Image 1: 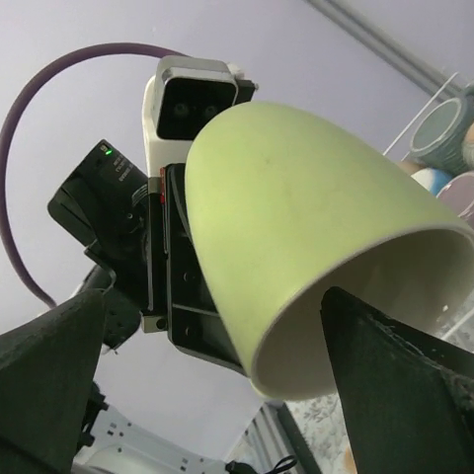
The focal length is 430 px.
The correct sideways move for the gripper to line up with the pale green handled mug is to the right.
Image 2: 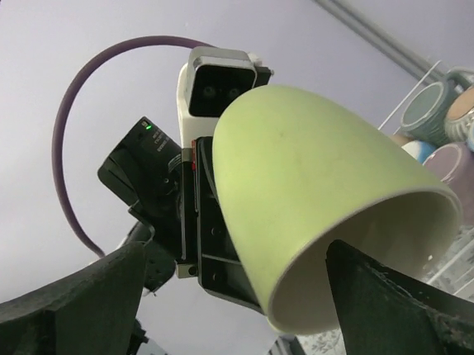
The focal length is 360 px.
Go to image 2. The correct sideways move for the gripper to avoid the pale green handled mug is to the left.
